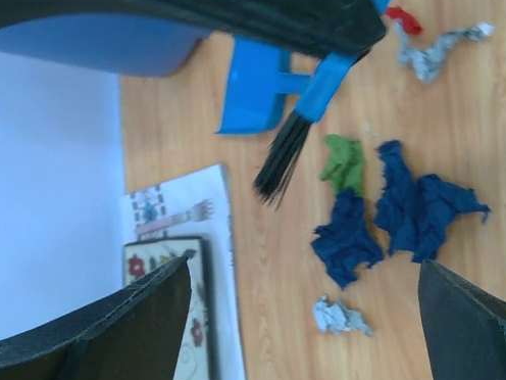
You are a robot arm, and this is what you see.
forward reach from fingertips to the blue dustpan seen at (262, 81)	37.9 centimeters
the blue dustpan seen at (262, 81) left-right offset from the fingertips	left: 5.4 centimeters
